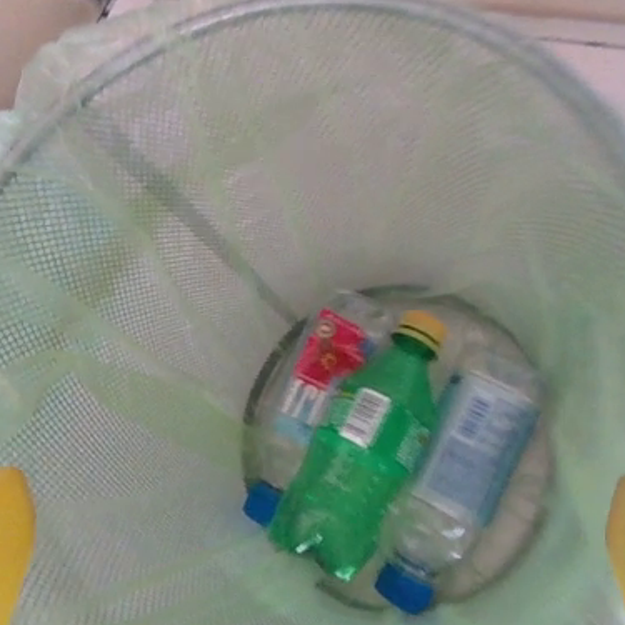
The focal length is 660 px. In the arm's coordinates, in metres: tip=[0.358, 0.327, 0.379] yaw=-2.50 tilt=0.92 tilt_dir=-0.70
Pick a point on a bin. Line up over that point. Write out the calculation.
Bin: pixel (117, 204)
Spot straight below the gripper: (475, 547)
Gap right in the image ≈ -0.127 m
Gap up in the image ≈ 0.135 m
Image right, in the arm's axes = (cos(yaw), sin(yaw)) = (cos(-2.50), sin(-2.50)) = (-0.801, -0.598)
Image up, in the arm's axes = (-sin(yaw), cos(yaw)) = (0.598, -0.801)
Move = gap right × image right + gap up × image up = -0.127 × (-0.801, -0.598) + 0.135 × (0.598, -0.801) = (0.182, -0.032) m
Goal = tip + move = (0.358, 0.327) + (0.182, -0.032) = (0.540, 0.295) m
Distance to move = √(0.182² + (-0.032)²) = 0.185 m
Lined up already (within 0.02 m)? 0.185 ≥ 0.02, so no
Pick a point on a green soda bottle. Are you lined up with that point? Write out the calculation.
Green soda bottle: pixel (359, 464)
Spot straight below the gripper: (475, 547)
Gap right in the image ≈ -0.058 m
Gap up in the image ≈ 0.044 m
Image right, in the arm's axes = (cos(yaw), sin(yaw)) = (cos(-2.50), sin(-2.50)) = (-0.801, -0.598)
Image up, in the arm's axes = (-sin(yaw), cos(yaw)) = (0.598, -0.801)
Move = gap right × image right + gap up × image up = -0.058 × (-0.801, -0.598) + 0.044 × (0.598, -0.801) = (0.073, -0.001) m
Goal = tip + move = (0.358, 0.327) + (0.073, -0.001) = (0.431, 0.326) m
Distance to move = √(0.073² + (-0.001)²) = 0.073 m
Lined up (within 0.02 m)? 0.073 ≥ 0.02, so no
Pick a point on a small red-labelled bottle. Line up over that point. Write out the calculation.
Small red-labelled bottle: pixel (325, 352)
Spot straight below the gripper: (475, 547)
Gap right in the image ≈ -0.083 m
Gap up in the image ≈ 0.117 m
Image right, in the arm's axes = (cos(yaw), sin(yaw)) = (cos(-2.50), sin(-2.50)) = (-0.801, -0.598)
Image up, in the arm's axes = (-sin(yaw), cos(yaw)) = (0.598, -0.801)
Move = gap right × image right + gap up × image up = -0.083 × (-0.801, -0.598) + 0.117 × (0.598, -0.801) = (0.136, -0.044) m
Goal = tip + move = (0.358, 0.327) + (0.136, -0.044) = (0.494, 0.283) m
Distance to move = √(0.136² + (-0.044)²) = 0.143 m
Lined up already (within 0.02 m)? 0.143 ≥ 0.02, so no
